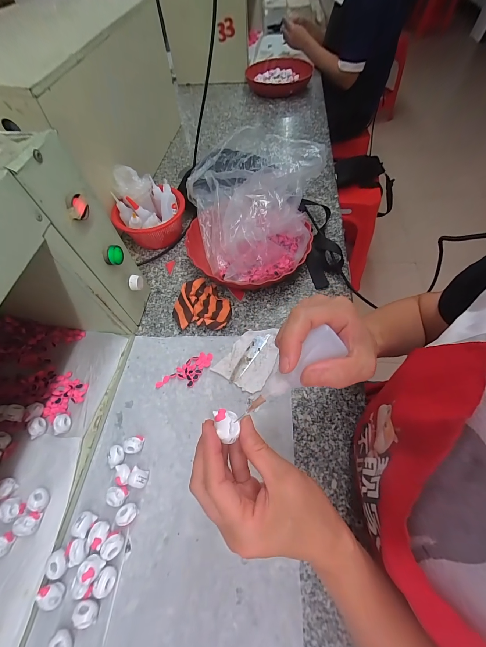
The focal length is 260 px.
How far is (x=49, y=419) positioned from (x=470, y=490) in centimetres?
48.5

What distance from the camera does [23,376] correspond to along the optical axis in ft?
1.390

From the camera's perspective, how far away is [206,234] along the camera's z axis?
0.538 meters

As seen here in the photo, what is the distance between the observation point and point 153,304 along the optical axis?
50.8cm

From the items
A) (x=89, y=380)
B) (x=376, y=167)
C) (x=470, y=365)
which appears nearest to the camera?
(x=470, y=365)

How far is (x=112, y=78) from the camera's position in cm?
95.0

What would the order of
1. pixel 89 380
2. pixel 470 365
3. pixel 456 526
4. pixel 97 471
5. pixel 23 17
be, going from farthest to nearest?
pixel 23 17 > pixel 89 380 > pixel 97 471 > pixel 470 365 > pixel 456 526

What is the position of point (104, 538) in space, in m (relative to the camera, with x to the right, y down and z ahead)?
(-0.167, 0.260, 0.315)

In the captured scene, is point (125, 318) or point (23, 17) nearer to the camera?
point (125, 318)

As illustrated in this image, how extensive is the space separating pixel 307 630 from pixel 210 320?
404mm

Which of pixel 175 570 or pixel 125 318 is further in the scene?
pixel 125 318

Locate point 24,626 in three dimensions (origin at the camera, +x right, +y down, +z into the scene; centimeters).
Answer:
(-24.0, 33.4, 28.7)

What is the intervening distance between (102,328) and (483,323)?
50.2 centimetres

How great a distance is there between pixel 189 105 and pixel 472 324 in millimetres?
1157

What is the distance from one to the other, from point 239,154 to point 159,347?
1.452ft

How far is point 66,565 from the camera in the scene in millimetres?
307

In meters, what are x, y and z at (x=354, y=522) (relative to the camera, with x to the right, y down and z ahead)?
(0.138, 0.245, 0.321)

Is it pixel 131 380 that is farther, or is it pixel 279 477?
pixel 131 380

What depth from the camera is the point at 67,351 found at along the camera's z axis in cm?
44.4

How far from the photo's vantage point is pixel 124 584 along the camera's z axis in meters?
0.306

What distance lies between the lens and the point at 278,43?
121.4 cm

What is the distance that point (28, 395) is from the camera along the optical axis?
401 mm

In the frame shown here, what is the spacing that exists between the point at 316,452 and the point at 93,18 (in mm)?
1231
